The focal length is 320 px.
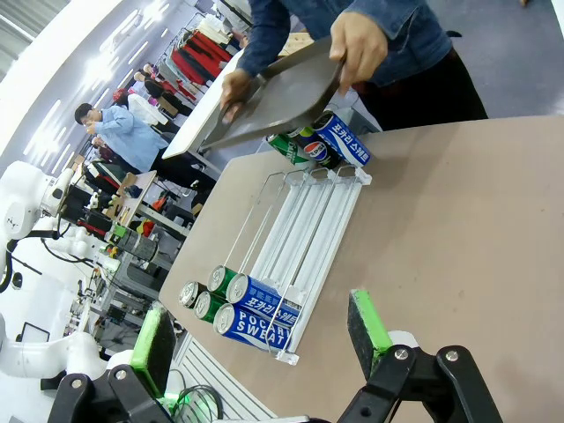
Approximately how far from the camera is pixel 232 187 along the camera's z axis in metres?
1.06

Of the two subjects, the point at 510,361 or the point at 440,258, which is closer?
the point at 510,361

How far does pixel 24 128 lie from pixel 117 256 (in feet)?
8.69

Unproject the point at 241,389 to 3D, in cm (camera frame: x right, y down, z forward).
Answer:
(-10.8, 44.5, 75.3)

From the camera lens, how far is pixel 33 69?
2.89m

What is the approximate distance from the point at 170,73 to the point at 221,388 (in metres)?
4.28

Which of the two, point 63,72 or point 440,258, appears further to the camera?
point 63,72

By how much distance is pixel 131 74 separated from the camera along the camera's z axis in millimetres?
3916

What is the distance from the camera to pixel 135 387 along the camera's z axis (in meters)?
0.08

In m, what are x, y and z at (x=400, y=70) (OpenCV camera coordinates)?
(0.276, -0.344, 0.663)

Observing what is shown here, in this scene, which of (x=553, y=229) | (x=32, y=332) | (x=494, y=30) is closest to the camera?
(x=553, y=229)

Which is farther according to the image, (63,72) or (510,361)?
(63,72)

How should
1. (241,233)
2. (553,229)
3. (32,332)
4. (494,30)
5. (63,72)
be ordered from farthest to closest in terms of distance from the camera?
(63,72)
(494,30)
(32,332)
(241,233)
(553,229)

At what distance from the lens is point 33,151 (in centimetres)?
340.1

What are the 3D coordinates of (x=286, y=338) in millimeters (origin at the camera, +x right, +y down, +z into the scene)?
(8, 209, 530)

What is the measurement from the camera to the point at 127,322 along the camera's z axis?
256.5cm

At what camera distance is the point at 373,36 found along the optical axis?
39.6cm

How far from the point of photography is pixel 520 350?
0.28 m

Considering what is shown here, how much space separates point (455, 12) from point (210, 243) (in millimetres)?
2719

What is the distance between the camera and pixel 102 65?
142.70 inches

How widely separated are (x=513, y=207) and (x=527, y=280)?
0.11 metres

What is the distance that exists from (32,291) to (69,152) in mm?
2399

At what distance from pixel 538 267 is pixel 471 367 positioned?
0.34 meters
